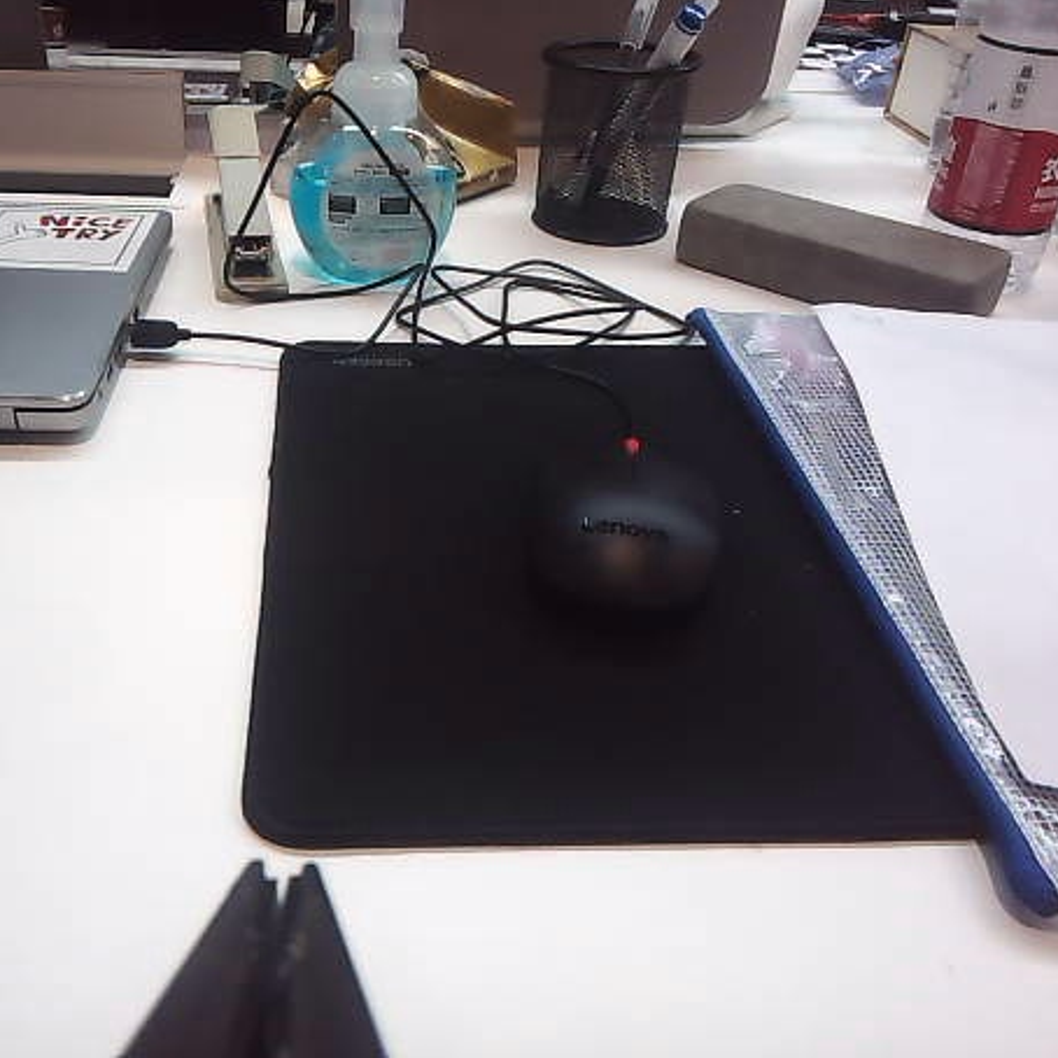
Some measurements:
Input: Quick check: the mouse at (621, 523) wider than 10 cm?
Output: no
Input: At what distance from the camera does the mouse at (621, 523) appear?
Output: 33.2 cm
